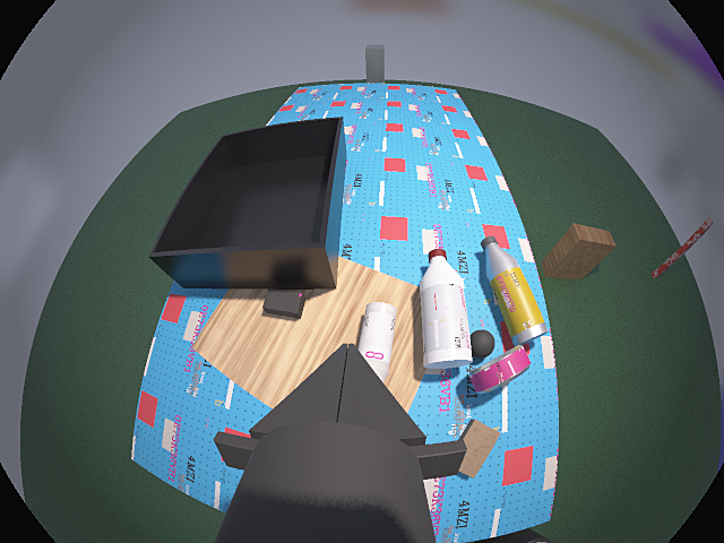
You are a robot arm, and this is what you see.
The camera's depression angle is 59°.
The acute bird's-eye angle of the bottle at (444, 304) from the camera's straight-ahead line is 6°.
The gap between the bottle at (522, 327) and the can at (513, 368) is 10 millimetres.
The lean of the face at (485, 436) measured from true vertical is 90°.
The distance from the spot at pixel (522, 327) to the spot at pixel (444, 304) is 129 millimetres.
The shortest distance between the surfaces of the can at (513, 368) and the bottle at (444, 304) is 10 millimetres.
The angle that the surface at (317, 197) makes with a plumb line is 90°.
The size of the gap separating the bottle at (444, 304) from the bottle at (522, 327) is 56 millimetres.
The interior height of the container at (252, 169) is 105 millimetres.
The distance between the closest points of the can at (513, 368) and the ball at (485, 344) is 8 millimetres.
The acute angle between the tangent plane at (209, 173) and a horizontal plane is 90°.
